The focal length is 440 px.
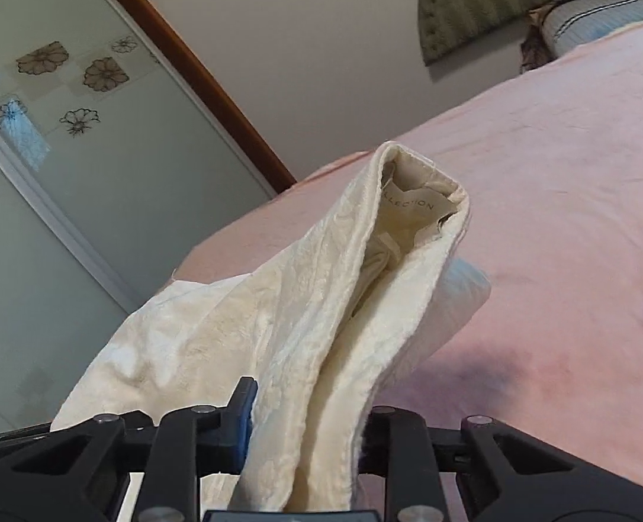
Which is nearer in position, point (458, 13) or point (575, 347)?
point (575, 347)

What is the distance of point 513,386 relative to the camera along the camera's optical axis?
20.2 centimetres

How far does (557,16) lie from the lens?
2.814 feet

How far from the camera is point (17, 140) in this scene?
3.330 feet

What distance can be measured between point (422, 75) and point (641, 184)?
1.255 meters

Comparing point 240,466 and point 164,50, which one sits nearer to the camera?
point 240,466

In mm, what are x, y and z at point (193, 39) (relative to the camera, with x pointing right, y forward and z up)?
(-495, 1553, 886)

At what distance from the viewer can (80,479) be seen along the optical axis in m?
0.060

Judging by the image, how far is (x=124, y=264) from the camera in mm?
1177

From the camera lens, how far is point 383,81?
143.4 cm

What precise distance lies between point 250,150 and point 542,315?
1623 millimetres

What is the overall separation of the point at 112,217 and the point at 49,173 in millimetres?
238

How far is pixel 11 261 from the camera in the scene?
91.7cm

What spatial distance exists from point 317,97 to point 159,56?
652mm

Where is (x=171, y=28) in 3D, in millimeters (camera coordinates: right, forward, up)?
(-586, 1537, 949)

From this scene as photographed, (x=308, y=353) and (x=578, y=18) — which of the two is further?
(x=578, y=18)

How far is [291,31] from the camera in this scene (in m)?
1.421

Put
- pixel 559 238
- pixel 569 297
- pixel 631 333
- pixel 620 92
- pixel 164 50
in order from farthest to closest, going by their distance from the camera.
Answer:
pixel 164 50
pixel 620 92
pixel 559 238
pixel 569 297
pixel 631 333

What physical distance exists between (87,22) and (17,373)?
4.128ft

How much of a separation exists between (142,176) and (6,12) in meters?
0.820

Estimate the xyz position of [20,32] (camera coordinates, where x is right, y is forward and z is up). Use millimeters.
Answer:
(-986, 1083, 789)

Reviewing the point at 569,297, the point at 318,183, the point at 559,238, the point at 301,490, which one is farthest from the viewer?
the point at 318,183

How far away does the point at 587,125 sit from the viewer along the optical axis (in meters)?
0.351
